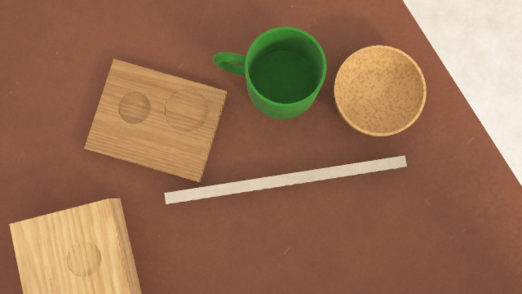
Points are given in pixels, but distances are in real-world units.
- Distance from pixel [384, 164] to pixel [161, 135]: 248 millimeters
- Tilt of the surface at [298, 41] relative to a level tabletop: 90 deg
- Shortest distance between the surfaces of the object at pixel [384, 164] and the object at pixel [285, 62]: 63 millimeters
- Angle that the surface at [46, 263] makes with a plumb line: 90 deg
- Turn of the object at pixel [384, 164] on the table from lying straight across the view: 9 deg
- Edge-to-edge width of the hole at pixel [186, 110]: 49 millimeters
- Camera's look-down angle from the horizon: 84 deg
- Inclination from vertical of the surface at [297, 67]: 90 deg
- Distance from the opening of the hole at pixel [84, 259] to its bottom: 4 millimeters
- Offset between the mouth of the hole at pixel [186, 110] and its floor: 3 millimeters
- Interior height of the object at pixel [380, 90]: 29 millimeters
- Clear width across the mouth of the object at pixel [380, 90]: 94 millimeters
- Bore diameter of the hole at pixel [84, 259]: 36 millimeters
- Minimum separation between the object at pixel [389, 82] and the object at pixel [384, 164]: 25 millimeters
